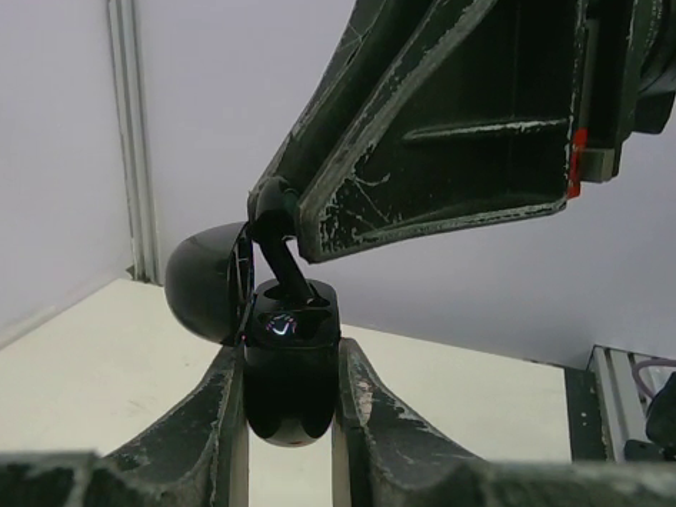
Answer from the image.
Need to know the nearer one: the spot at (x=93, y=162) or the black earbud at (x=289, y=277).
the black earbud at (x=289, y=277)

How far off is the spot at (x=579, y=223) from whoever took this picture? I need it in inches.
29.5 inches

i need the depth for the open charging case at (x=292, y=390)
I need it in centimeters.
11.5 centimeters

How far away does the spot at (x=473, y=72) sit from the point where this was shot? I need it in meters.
0.146 meters

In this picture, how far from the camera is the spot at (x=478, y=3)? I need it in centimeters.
13.3 centimeters

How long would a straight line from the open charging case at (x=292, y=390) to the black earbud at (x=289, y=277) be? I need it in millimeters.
27 millimeters

